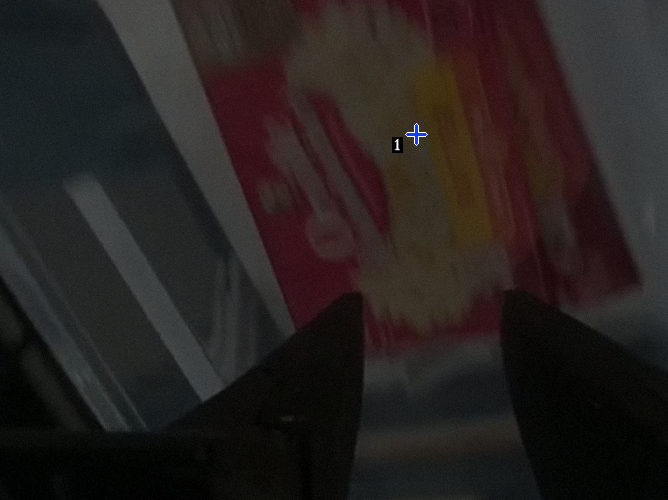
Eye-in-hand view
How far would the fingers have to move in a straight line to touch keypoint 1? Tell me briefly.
It measures 85mm.

